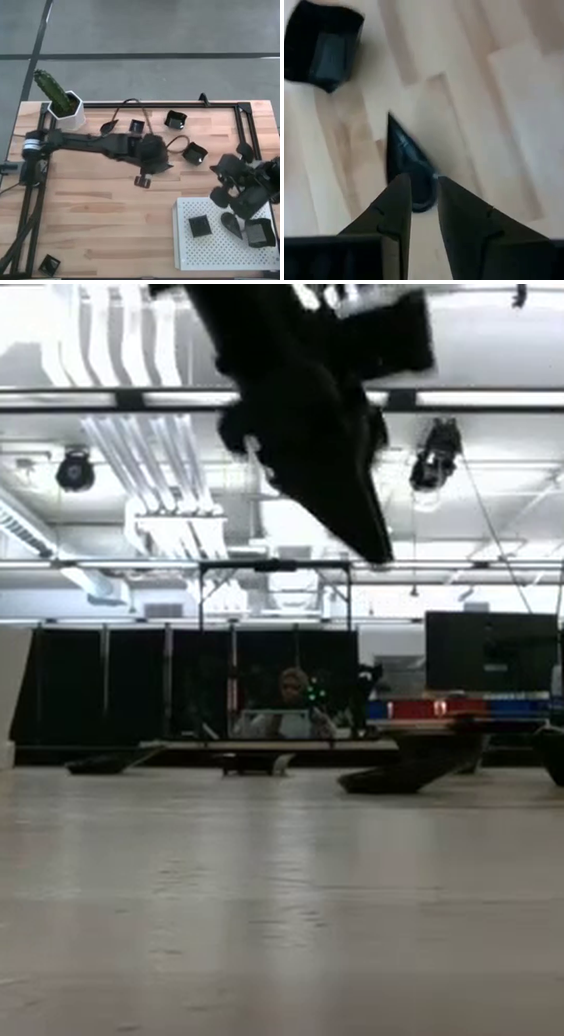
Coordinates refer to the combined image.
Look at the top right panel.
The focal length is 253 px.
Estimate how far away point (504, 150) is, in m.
0.228
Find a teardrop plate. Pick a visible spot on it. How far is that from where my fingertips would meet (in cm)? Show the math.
Where the fingertips would meet: at (426, 186), depth ≈ 11.0 cm
Teardrop plate: at (408, 164), depth ≈ 24.4 cm
Forward = object depth − fingertip depth = 24.4 − 11.0 = 13.4 cm
Right of the fingertips ≈ -0.4 cm
Down from the fingertips ≈ 0.3 cm
Total distance = √(forward² + right² + down²) = √(13.4² + (-0.4)² + 0.3²) = 13.4 cm
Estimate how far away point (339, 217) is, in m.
0.268
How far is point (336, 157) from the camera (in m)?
0.275
